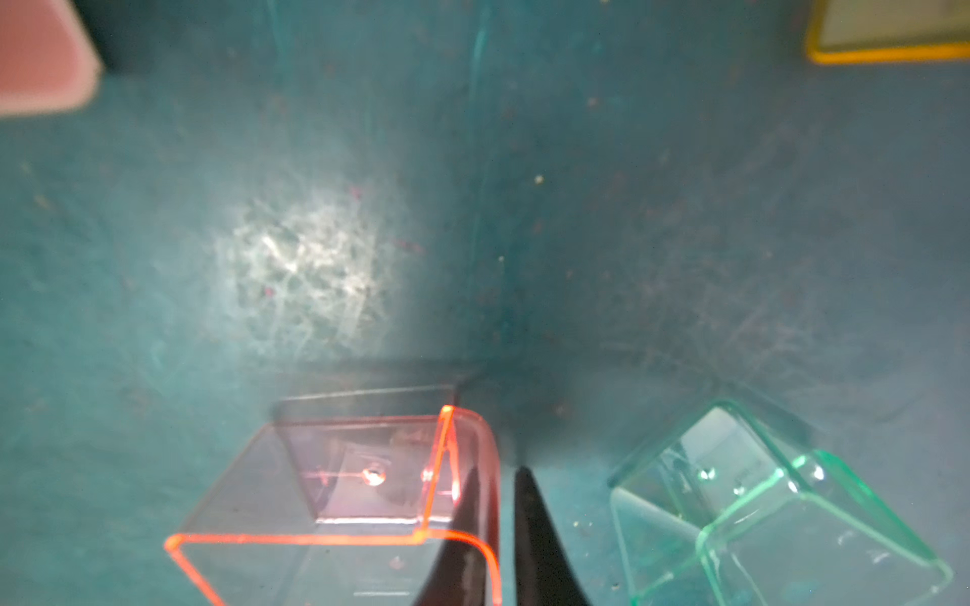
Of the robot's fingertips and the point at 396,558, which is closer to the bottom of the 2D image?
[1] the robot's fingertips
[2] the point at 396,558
[2] the point at 396,558
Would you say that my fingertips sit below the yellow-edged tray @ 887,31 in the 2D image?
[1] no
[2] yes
[2] yes
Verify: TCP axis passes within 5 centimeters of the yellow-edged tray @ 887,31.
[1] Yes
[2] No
[2] No
